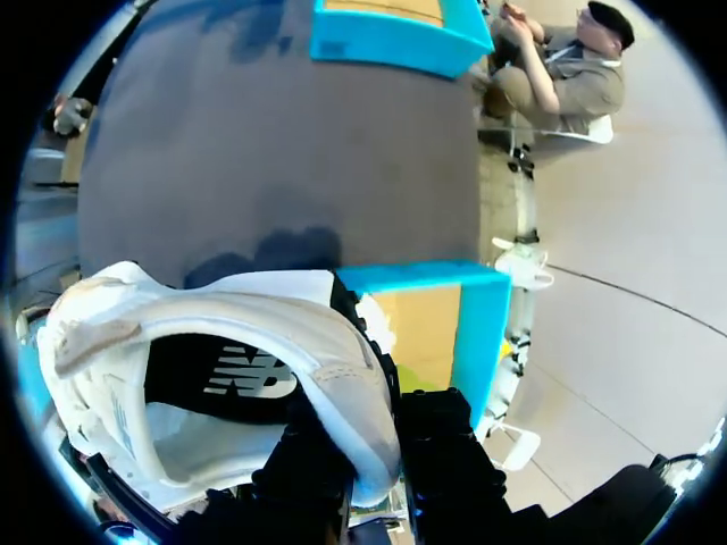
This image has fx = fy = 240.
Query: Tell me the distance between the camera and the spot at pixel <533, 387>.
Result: 1.547 metres.
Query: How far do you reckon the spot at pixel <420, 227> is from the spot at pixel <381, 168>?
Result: 0.127 metres.
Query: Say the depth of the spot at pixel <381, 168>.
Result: 0.377 metres.
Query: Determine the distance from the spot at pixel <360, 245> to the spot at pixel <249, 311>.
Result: 0.335 metres.
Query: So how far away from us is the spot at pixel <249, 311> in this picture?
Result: 0.074 metres.
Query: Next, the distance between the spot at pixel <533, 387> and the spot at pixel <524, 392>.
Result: 0.142 metres.
